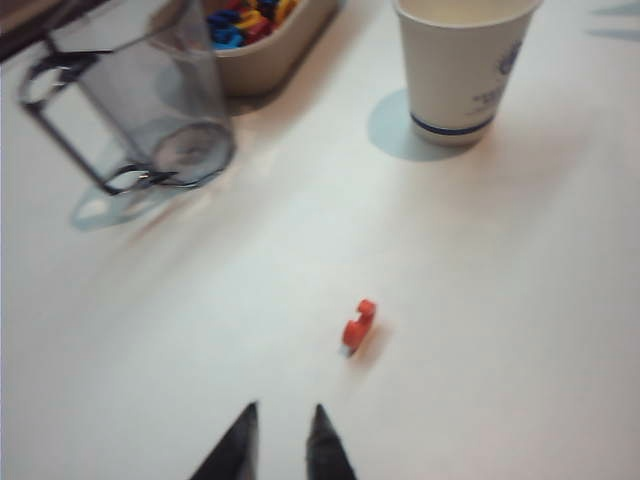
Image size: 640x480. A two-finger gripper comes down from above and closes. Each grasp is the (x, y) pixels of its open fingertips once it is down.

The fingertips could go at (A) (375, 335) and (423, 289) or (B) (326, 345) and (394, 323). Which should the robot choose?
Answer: B

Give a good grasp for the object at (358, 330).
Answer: [[334, 319], [388, 346]]

